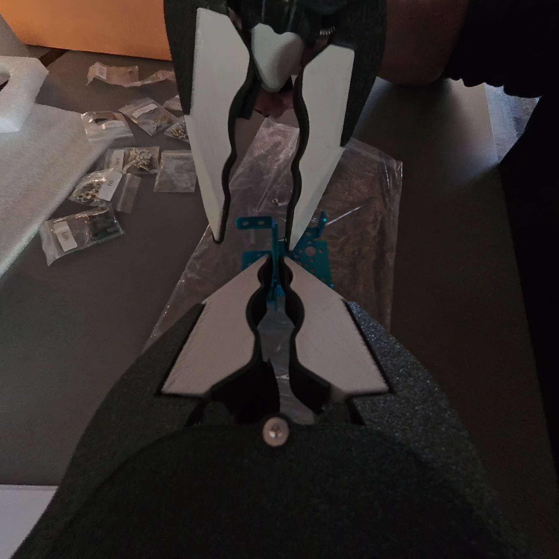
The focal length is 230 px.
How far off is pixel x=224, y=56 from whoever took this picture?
Approximately 10.7 cm.
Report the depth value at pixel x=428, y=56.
Approximately 26.7 cm.
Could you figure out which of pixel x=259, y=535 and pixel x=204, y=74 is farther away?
Pixel x=204, y=74.
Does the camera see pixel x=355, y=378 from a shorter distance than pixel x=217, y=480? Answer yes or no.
No.
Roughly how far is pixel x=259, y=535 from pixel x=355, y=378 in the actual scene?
Approximately 4.0 cm.
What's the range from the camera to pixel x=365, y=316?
Approximately 8.9 cm.
